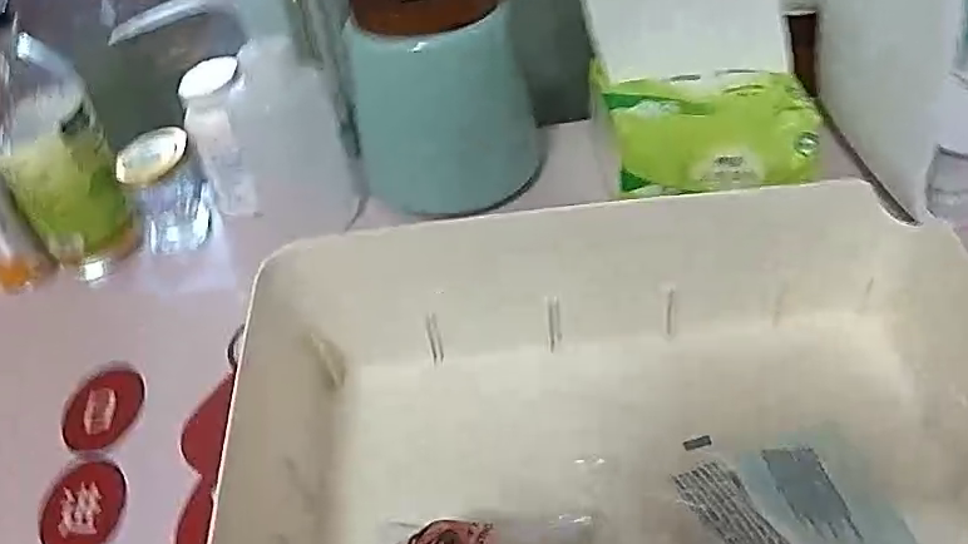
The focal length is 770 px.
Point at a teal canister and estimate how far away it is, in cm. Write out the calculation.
Pixel: (449, 136)
Edges: (354, 108), (520, 71)
Size in pixels = √((520 - 354)² + (108 - 71)²) = 170 px
Physical size ≈ 9.9 cm
Depth = focal length · physical size / size in pixels = 770 · 9.9 / 170 = 44.8 cm
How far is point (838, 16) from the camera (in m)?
0.402
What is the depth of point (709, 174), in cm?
41.7
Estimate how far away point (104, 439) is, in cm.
40.1
